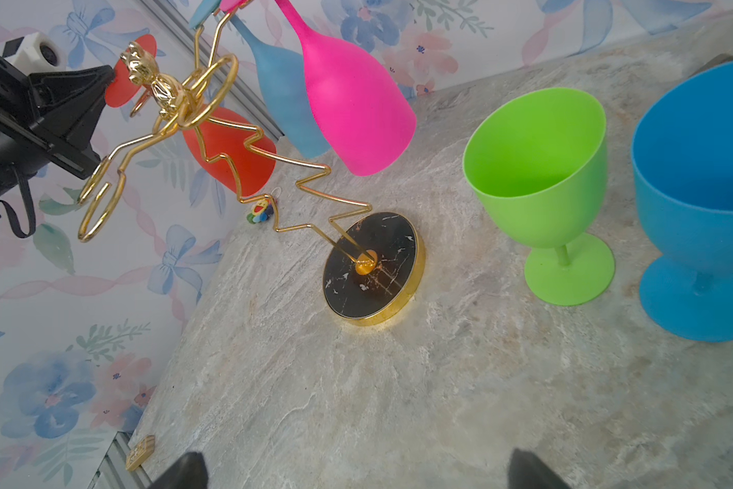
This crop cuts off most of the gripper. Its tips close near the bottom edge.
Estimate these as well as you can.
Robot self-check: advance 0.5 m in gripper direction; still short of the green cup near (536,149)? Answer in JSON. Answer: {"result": false}
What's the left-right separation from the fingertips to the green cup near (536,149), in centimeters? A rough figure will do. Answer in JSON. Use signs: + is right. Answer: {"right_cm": 14}
